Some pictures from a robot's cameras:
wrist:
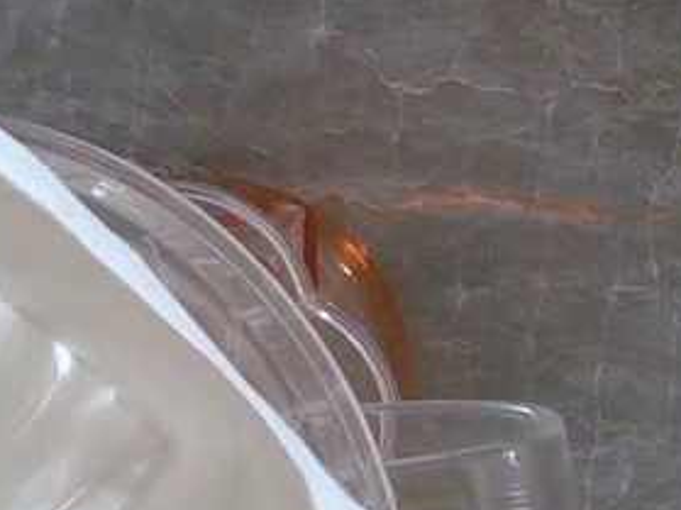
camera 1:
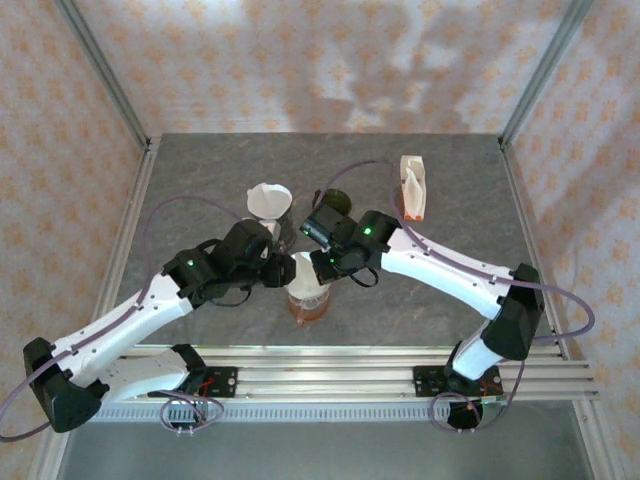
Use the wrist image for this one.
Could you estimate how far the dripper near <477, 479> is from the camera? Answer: 25.6 cm
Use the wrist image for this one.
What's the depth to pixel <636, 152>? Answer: 25.1 cm
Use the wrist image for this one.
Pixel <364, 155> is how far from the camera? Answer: 25.8 cm
